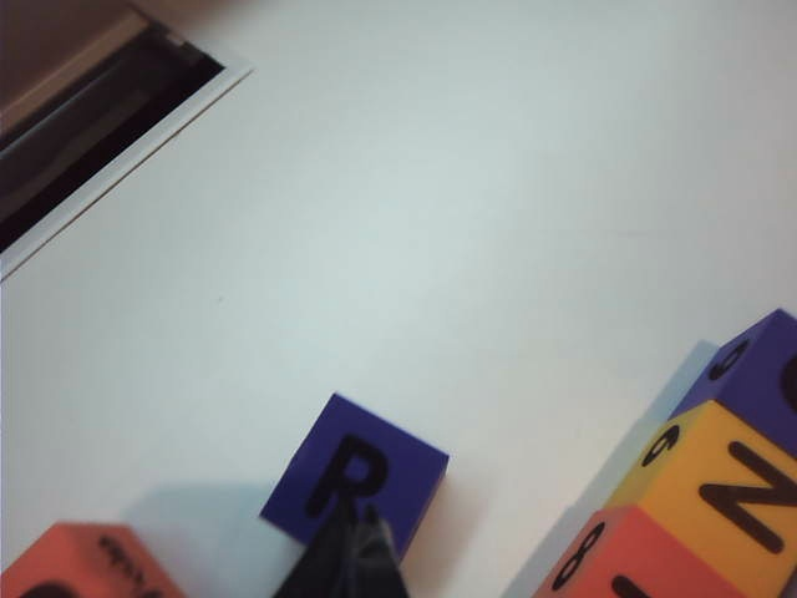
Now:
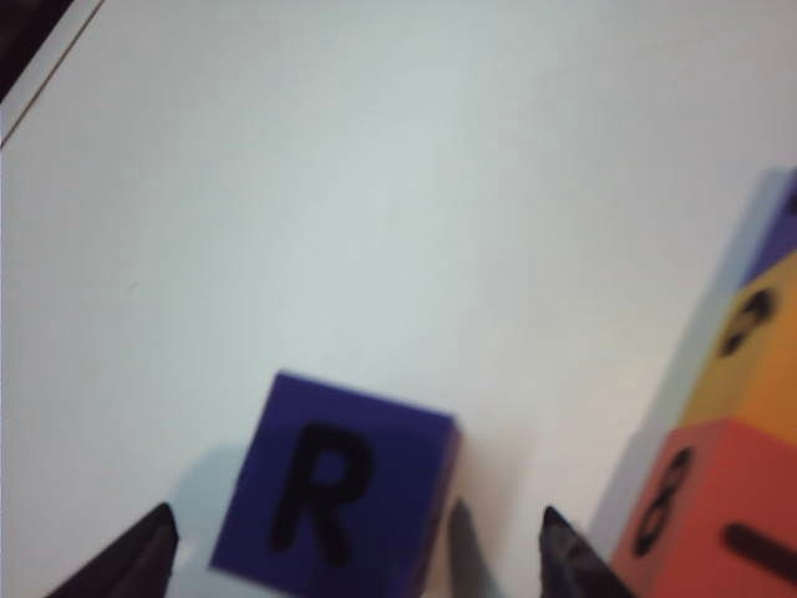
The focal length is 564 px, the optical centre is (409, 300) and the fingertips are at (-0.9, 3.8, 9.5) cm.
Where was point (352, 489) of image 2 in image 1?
[369, 488]
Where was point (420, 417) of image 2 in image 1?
[427, 451]
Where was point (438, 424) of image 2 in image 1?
[439, 457]
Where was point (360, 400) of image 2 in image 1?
[388, 428]
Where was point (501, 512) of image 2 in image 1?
[459, 540]
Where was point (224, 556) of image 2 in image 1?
[270, 512]
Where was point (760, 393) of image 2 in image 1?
[655, 492]
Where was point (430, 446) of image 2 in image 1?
[430, 473]
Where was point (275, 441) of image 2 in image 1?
[323, 441]
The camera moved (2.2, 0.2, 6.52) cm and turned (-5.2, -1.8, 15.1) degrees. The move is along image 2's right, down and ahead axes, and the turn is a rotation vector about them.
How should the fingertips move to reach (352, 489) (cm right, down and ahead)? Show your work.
Same point in image 1: (369, 488)
Lens distortion: small
With the camera's turn undone = (369, 488) rotated by (5.2, 1.8, -15.1) degrees = (430, 435)
Disparity in x = 430 - 352 = 78 px
Pixels from centre = 430 - 409 = 21 px
Depth = (focal length * move right - pixels from centre * move ahead) / disparity = (564 * 2.2 - 21 * 6.52) / 78 = (1240.8 - 136.92) / 78 = 1103.88 / 78 = 14.2 cm
Right of the camera = (x - centre x) * depth / focal length = (352 - 409) * 14.2 / 564 = -1.4 cm
Down from the camera = (y - centre y) * depth / focal length = (489 - 300) * 14.2 / 564 = 4.8 cm
From the fingertips = (right, down, depth) - fingertips = (-1.4, 4.8, 14.2) - (-0.9, 3.8, 9.5) = (-0.5, 1.0, 4.7) cm
Between the fingers? no
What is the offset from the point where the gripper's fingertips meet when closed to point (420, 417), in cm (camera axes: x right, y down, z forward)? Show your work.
Same point in image 1: (427, 451)
Lens distortion: small
With the camera's turn undone = (427, 451) rotated by (5.2, 1.8, -15.1) degrees = (476, 386)
Disparity in x = 476 - 420 = 56 px
Pixels from centre = 476 - 409 = 67 px
Depth = (focal length * move right - pixels from centre * move ahead) / disparity = (564 * 2.2 - 67 * 6.52) / 56 = (1240.8 - 436.84) / 56 = 803.96 / 56 = 14.4 cm
Right of the camera = (x - centre x) * depth / focal length = (420 - 409) * 14.4 / 564 = 0.3 cm
Down from the camera = (y - centre y) * depth / focal length = (417 - 300) * 14.4 / 564 = 3.0 cm
From the fingertips = (right, down, depth) - fingertips = (0.3, 3.0, 14.4) - (-0.9, 3.8, 9.5) = (1.2, -0.8, 4.9) cm
Between the fingers? no
